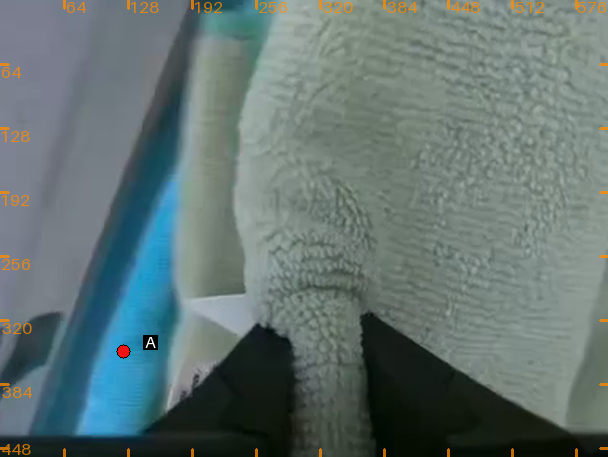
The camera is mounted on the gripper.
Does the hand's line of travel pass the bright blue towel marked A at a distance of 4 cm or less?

nope

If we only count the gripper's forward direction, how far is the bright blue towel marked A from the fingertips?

about 5.0 cm

